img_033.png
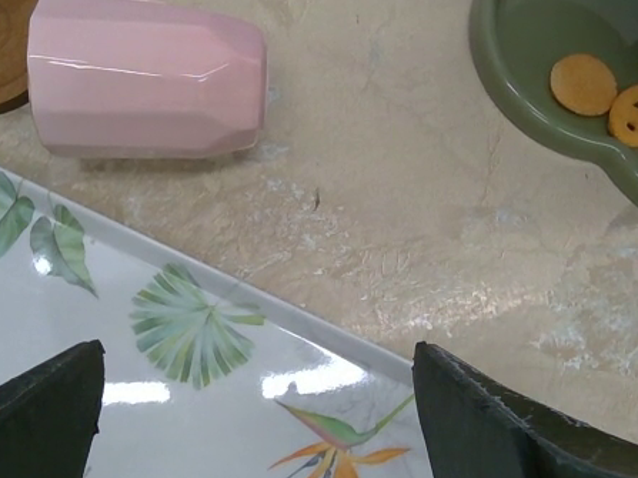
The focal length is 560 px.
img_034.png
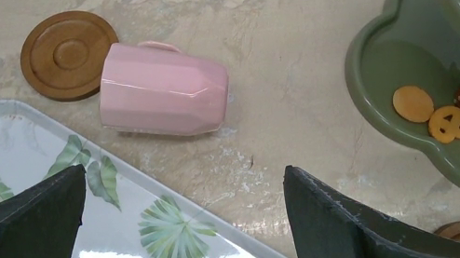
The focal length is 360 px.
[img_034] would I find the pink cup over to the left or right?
Left
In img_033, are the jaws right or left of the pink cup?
Right
